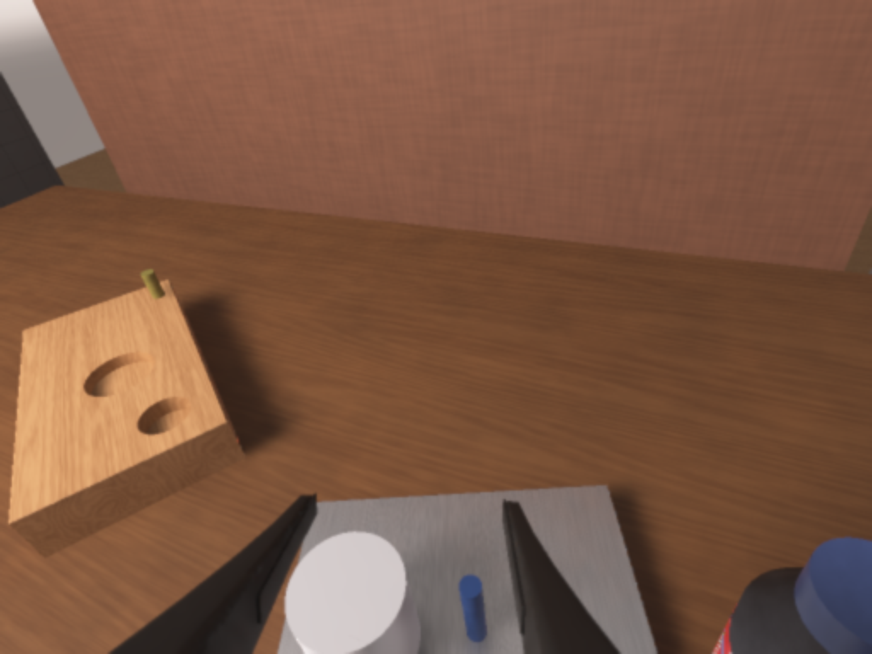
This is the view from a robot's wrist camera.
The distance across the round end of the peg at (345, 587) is 5 cm.
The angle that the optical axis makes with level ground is 37°.
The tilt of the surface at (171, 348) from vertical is 90°.
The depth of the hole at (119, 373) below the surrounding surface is 1 cm.
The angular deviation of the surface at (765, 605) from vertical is 28°.
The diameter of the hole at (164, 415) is 3 cm.
